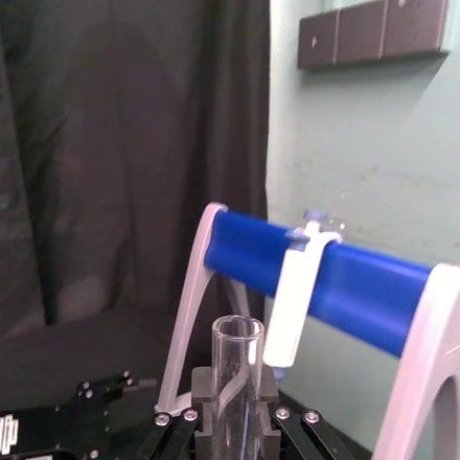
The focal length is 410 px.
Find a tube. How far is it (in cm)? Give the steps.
Pixel: (242, 352)
Edges: (213, 389), (259, 390)
Size in pixels = sqrt((259 - 213)**2 + (390 - 389)**2) = 46 px
Physical size ~ 1.6 cm
Distance = focal length * physical size / size in pixels = 410 * 1.6 / 46 = 14.3 cm
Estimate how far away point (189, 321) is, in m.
0.514
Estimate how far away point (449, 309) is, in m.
0.268
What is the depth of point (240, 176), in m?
0.877
